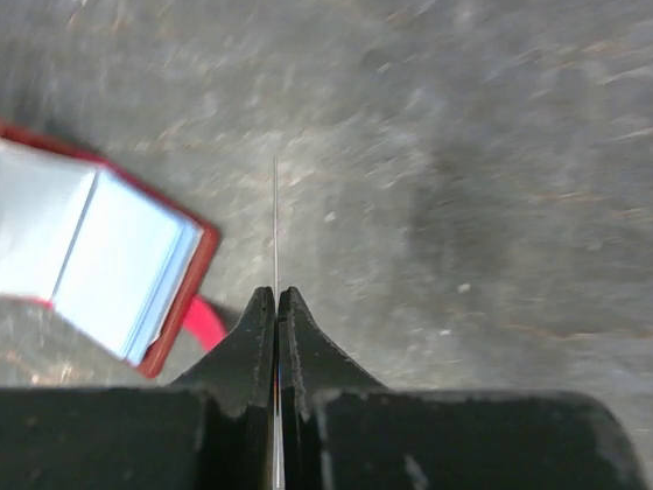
* **the spot at (x=332, y=243) depth:** 25.7 centimeters.
* **estimated depth of the spot at (x=47, y=29):** 28.2 centimeters.
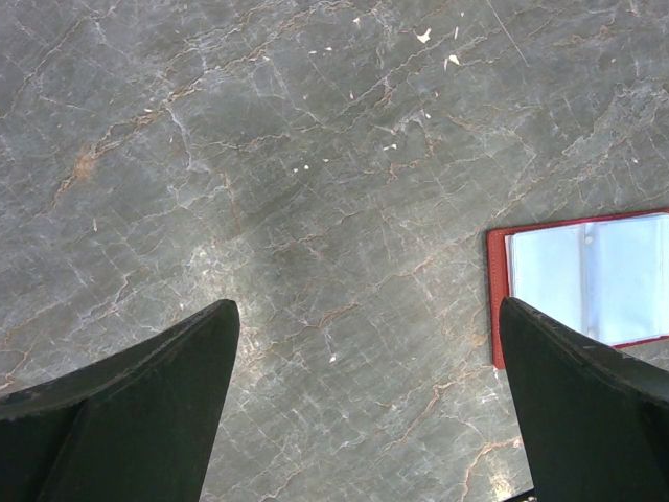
* **the spot at (x=517, y=29) depth:** 30.3 centimeters.
* **estimated depth of the spot at (x=445, y=481):** 33.6 centimeters.
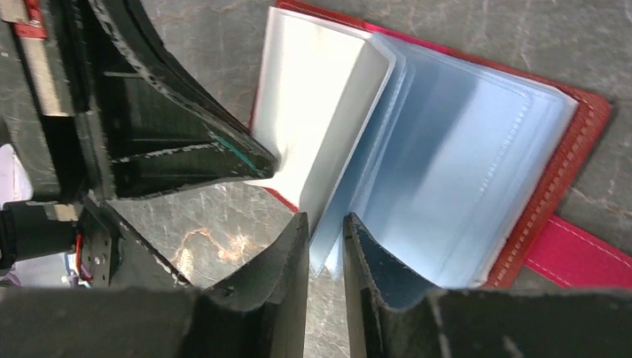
* **the spot at (x=445, y=156) depth:** 14.9 centimeters.
* **estimated depth of the spot at (x=110, y=279):** 39.6 centimeters.
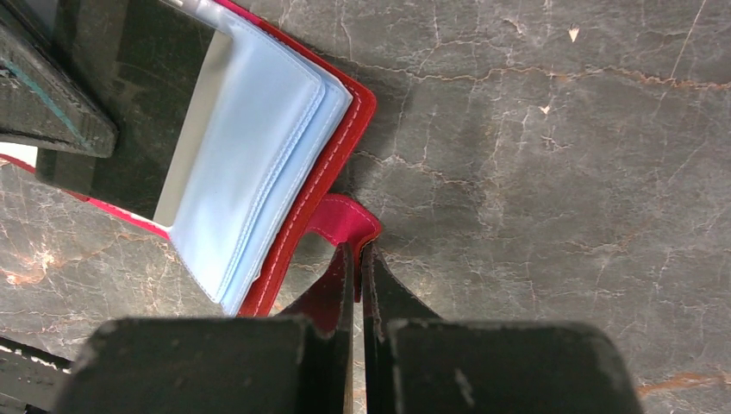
* **the spot at (x=459, y=85) depth:** 12.9 centimeters.
* **estimated depth of the spot at (x=262, y=65):** 12.2 centimeters.
